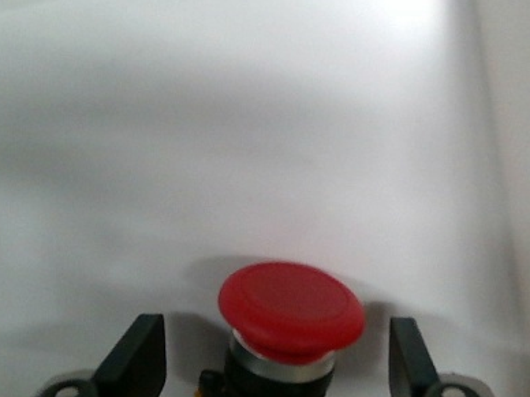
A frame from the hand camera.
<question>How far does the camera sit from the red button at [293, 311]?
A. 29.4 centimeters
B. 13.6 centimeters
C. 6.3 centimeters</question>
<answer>B</answer>
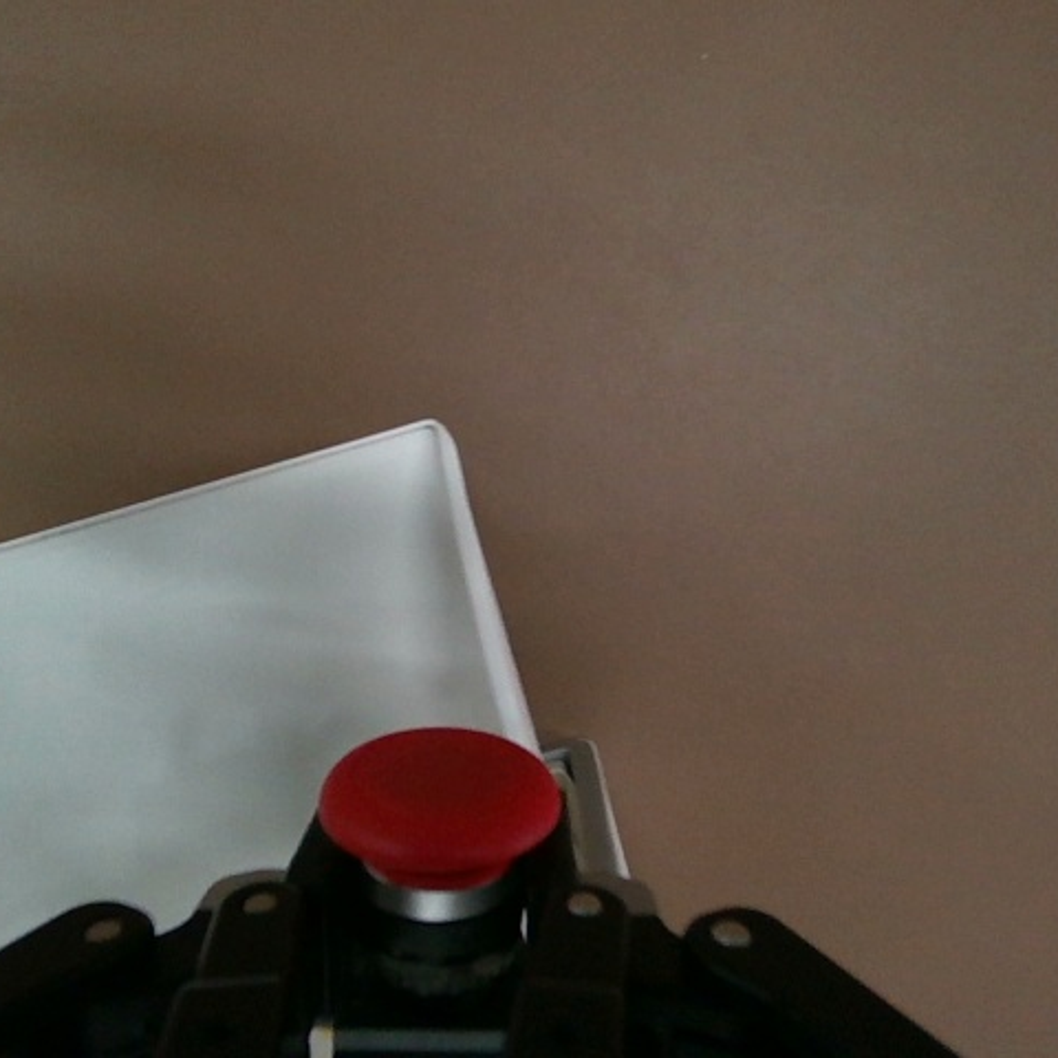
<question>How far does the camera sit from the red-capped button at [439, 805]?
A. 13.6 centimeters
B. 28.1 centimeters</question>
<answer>A</answer>
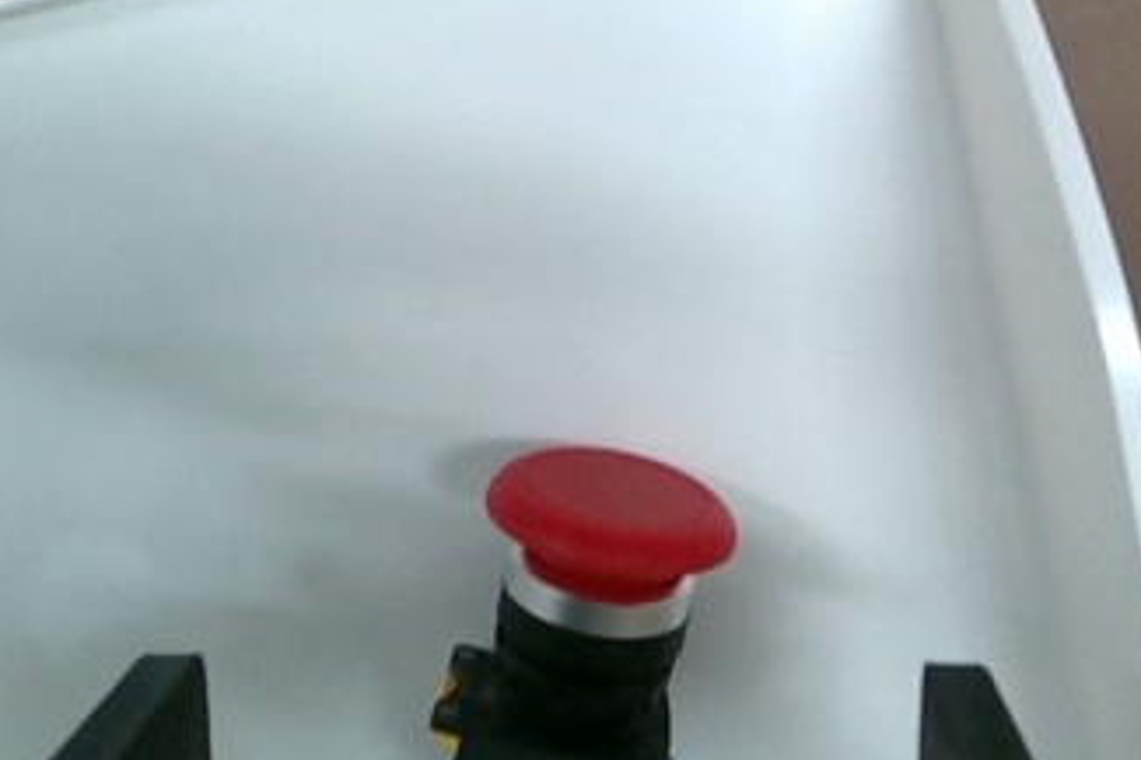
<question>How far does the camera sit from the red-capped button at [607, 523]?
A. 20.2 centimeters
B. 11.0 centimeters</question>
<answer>A</answer>
